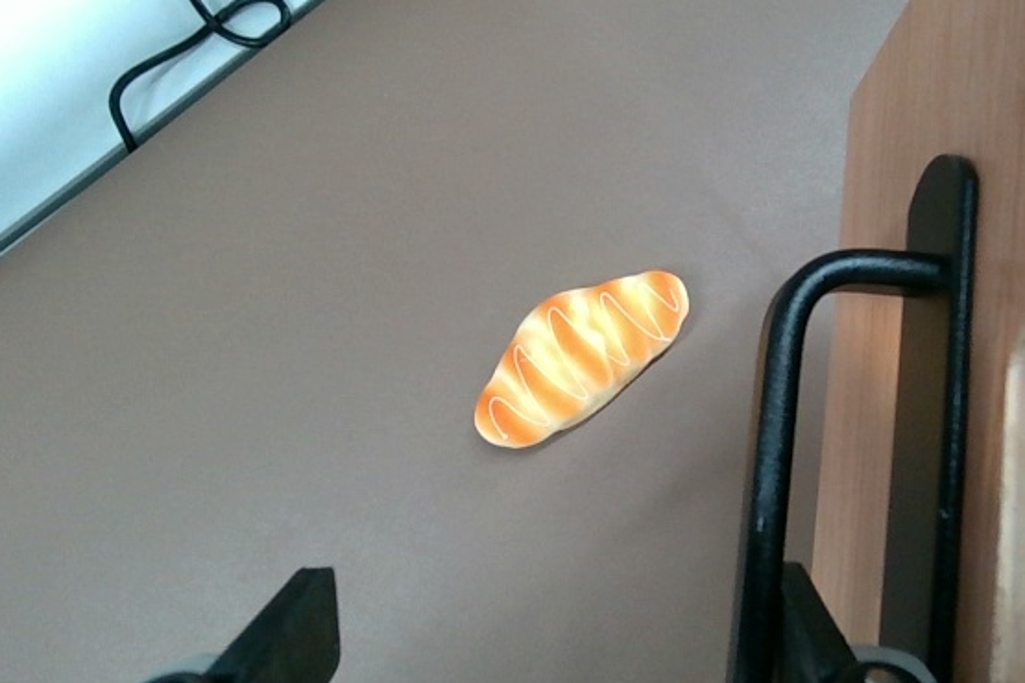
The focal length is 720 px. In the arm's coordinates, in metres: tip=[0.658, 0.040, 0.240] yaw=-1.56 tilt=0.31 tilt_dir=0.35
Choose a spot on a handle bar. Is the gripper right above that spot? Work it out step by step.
Handle bar: pixel (767, 471)
Going straight down, the gripper lands at: (617, 461)
Gap right in the picture ≈ 0.048 m
Gap up in the picture ≈ 0.017 m
Picture right, in the arm's axes = (cos(yaw), sin(yaw)) = (cos(-1.56), sin(-1.56)) = (0.011, -1.000)
Picture up, in the arm's axes = (-sin(yaw), cos(yaw)) = (1.000, 0.011)
Move = gap right × picture right + gap up × picture up = 0.048 × (0.011, -1.000) + 0.017 × (1.000, 0.011) = (0.018, -0.048) m
Target = tip + move = (0.658, 0.040) + (0.018, -0.048) = (0.676, -0.008) m
Distance to move = √(0.018² + (-0.048)²) = 0.051 m
Lined up (within 0.02 m)? 0.051 ≥ 0.02, so no
